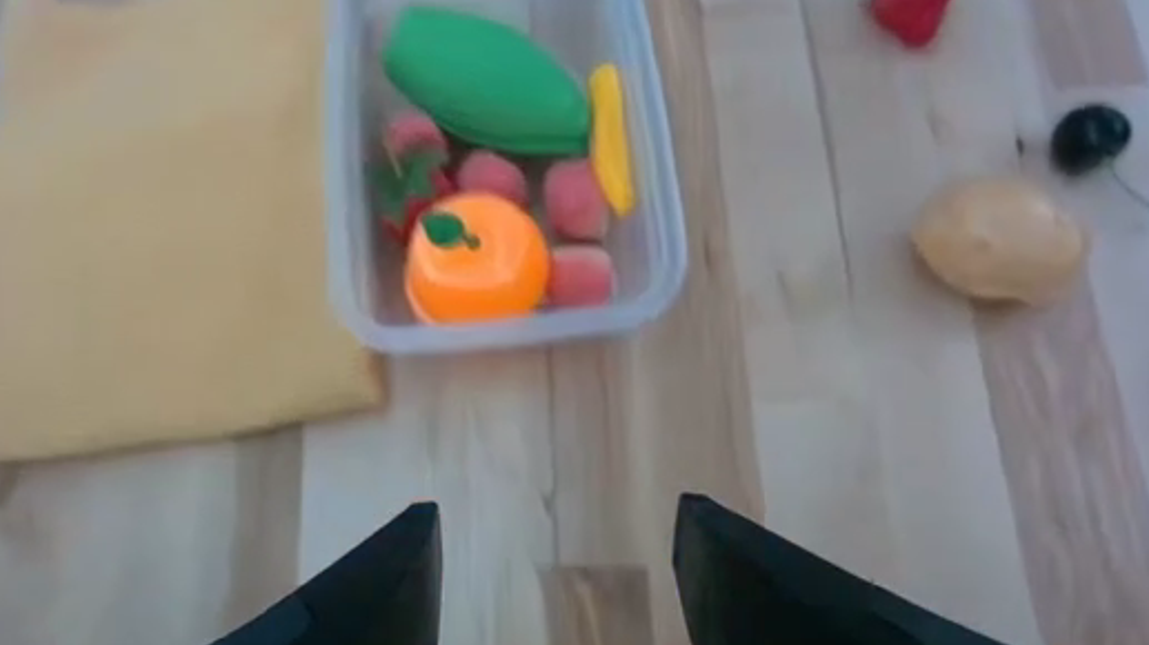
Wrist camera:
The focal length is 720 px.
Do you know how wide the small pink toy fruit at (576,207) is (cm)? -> 2.3 cm
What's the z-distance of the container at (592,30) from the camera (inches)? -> 13.1 in
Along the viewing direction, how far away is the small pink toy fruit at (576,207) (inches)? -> 11.0 in
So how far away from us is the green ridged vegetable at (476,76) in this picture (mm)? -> 279 mm
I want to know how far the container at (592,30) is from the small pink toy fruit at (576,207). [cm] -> 11.1 cm
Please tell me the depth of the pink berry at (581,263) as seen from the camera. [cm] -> 27.3 cm
